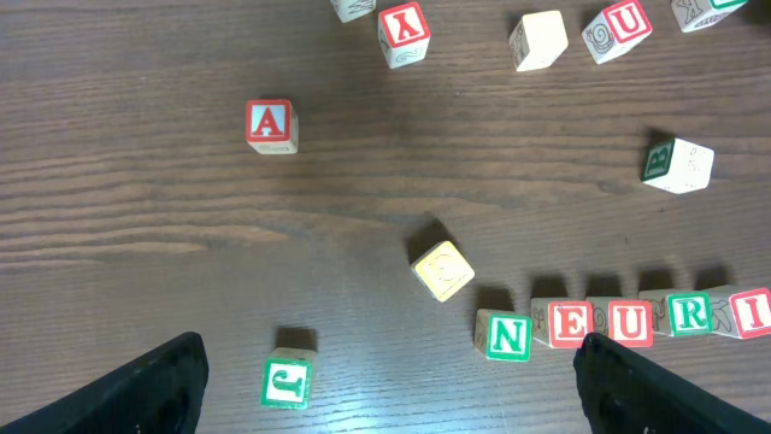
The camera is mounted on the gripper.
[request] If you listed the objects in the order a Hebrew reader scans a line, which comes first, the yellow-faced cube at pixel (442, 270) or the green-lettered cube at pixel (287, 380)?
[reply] the yellow-faced cube
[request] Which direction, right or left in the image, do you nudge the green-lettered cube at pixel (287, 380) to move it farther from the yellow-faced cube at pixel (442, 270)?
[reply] left
